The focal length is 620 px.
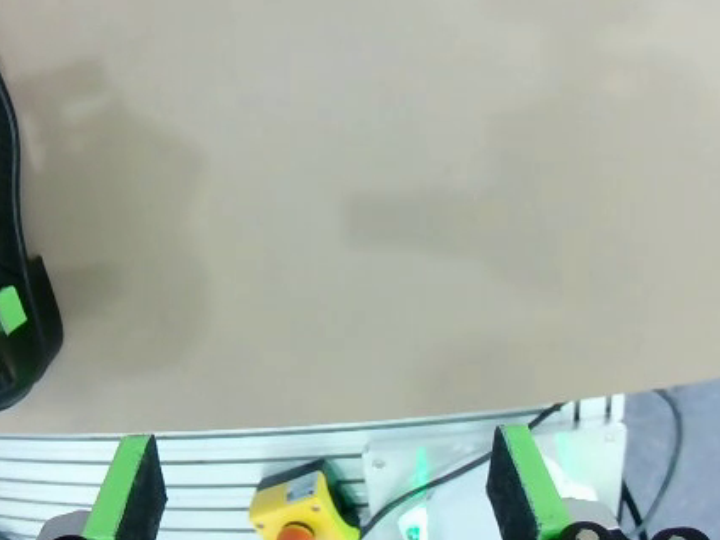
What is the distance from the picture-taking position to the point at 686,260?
33.0cm

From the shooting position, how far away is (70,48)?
309 millimetres

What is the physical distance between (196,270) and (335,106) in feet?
0.41

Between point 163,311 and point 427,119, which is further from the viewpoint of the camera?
point 163,311

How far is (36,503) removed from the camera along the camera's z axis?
613 mm

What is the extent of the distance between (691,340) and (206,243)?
0.30m

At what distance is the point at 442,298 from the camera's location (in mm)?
347

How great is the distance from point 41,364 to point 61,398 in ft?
0.19

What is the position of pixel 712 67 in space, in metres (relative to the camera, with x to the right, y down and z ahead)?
(0.197, -0.111, 0.291)

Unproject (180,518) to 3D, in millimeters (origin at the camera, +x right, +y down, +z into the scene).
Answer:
(-187, 266, 600)

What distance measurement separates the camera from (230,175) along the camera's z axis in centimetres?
33.0

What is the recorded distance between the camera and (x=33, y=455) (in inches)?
23.21

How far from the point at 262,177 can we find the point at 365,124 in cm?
6.3

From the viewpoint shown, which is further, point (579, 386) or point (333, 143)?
point (579, 386)

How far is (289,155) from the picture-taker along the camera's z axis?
325 millimetres

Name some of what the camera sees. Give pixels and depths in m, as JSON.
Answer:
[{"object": "red stop button", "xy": [292, 517], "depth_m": 0.509}]

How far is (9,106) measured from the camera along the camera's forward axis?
0.32 m

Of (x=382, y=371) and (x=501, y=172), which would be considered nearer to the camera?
(x=501, y=172)
